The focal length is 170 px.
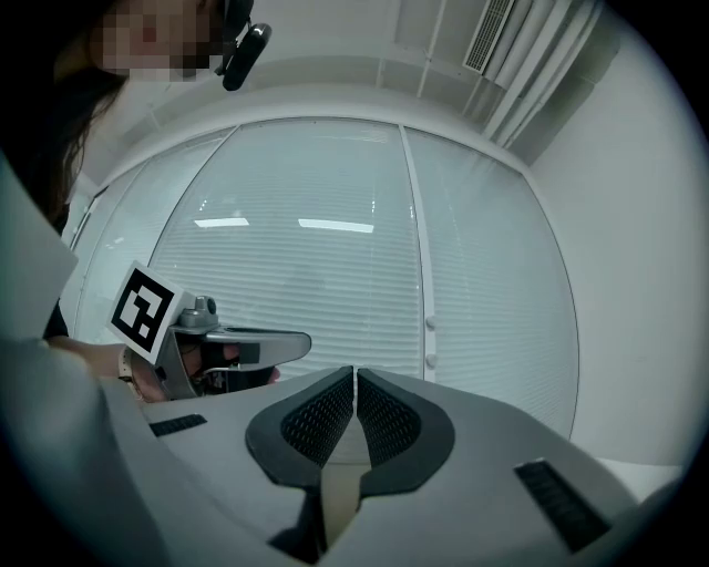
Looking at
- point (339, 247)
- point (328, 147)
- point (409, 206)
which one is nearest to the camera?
point (339, 247)

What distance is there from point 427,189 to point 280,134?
85.9 cm

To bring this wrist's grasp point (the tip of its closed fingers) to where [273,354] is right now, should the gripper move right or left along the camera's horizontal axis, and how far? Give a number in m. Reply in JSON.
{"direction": "left", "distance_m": 0.072}

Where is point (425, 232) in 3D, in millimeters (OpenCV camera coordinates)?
(243, -177, 538)

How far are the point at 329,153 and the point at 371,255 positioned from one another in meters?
0.573

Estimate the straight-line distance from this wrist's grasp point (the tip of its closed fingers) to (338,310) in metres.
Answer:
0.352

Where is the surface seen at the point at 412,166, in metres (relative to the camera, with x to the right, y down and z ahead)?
(0.265, -0.541, 0.662)

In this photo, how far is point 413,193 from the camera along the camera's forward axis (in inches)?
23.58

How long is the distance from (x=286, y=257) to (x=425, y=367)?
51.4 centimetres

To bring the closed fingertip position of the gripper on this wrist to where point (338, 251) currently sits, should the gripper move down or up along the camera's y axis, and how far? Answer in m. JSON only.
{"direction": "up", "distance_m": 0.150}

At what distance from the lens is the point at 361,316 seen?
456mm

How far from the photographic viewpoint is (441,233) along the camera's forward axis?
0.569 metres

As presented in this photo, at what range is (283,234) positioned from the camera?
20.29 inches

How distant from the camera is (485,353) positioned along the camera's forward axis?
0.442 meters

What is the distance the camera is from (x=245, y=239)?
0.497 meters

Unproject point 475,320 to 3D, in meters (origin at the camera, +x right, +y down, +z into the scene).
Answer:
(0.396, 0.123, 0.475)

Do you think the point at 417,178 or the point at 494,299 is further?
the point at 417,178

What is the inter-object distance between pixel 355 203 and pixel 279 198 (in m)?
0.286

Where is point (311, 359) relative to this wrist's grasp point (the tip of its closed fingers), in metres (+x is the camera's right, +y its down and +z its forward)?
(-0.107, 0.146, 0.300)

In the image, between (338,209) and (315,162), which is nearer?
(338,209)

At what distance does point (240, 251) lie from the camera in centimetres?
48.3

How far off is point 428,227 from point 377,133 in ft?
2.274

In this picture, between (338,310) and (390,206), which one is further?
(390,206)

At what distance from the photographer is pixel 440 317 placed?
1.543 feet

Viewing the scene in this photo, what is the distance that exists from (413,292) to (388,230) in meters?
0.226

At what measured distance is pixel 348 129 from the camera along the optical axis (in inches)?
29.95

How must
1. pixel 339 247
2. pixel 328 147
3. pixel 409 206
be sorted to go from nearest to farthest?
pixel 339 247, pixel 409 206, pixel 328 147
